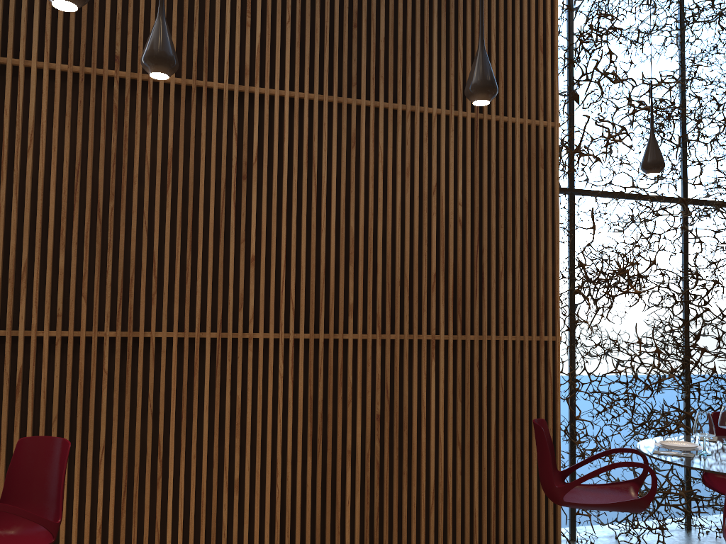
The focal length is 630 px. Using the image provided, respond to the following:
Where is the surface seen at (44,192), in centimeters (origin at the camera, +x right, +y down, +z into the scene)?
(-228, -69, 449)

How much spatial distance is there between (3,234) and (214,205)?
57.4 inches

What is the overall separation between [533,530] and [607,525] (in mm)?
1198

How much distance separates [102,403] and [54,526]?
999 millimetres

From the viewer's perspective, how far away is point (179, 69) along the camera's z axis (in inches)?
189

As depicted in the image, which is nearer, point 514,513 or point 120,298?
point 120,298

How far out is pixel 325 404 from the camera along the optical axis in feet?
16.3

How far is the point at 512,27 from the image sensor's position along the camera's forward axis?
5634mm

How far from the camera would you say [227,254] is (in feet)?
15.8

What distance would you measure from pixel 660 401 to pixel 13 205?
19.8 feet

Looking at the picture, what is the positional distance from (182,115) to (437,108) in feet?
6.93

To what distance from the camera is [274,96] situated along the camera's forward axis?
4997 millimetres

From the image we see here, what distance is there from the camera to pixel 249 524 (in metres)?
4.76

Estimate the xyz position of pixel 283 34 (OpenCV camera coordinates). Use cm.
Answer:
(-64, -204, 504)

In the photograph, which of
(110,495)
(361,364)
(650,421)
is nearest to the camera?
(110,495)

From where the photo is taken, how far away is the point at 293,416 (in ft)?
16.1

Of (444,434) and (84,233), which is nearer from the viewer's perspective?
(84,233)

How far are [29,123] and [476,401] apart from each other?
4.01 meters

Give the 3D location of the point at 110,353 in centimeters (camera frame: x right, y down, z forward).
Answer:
(-183, 47, 456)

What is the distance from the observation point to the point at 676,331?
602cm

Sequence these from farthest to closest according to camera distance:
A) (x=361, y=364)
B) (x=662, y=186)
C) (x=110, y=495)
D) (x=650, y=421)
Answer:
(x=662, y=186)
(x=650, y=421)
(x=361, y=364)
(x=110, y=495)

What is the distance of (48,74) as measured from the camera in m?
4.51
